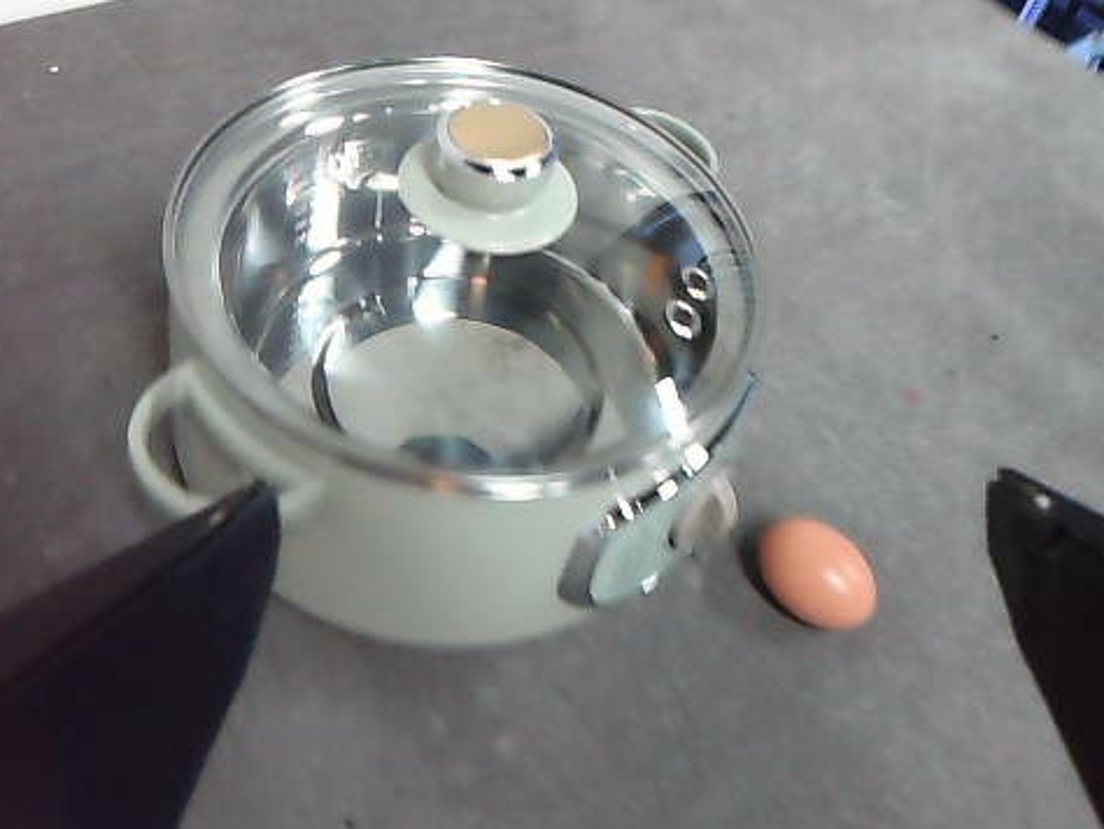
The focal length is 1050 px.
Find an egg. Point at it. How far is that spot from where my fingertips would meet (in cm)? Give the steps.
Where the fingertips would meet: at (634, 510), depth ~ 13.3 cm
Egg: at (816, 574), depth ~ 48.7 cm
Ahead = object depth - fingertip depth = 48.7 - 13.3 = 35.4 cm
Right of the fingertips ~ 8.4 cm
Down from the fingertips ~ 10.1 cm
Total distance = sqrt(ahead**2 + right**2 + down**2) = sqrt(35.4**2 + 8.4**2 + 10.1**2) = 37.8 cm
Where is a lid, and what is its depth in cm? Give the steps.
Position in the image: (480, 243)
Edge pixels: (165, 222), (753, 324)
Span in pixels = sqrt((753 - 165)**2 + (324 - 222)**2) = 597 px
Physical span ~ 23.6 cm
Depth = focal length * physical span / span in pixels = 1050 * 23.6 / 597 = 41.5 cm
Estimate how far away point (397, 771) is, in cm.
42.2
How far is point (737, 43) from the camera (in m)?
0.835
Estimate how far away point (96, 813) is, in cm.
9.4
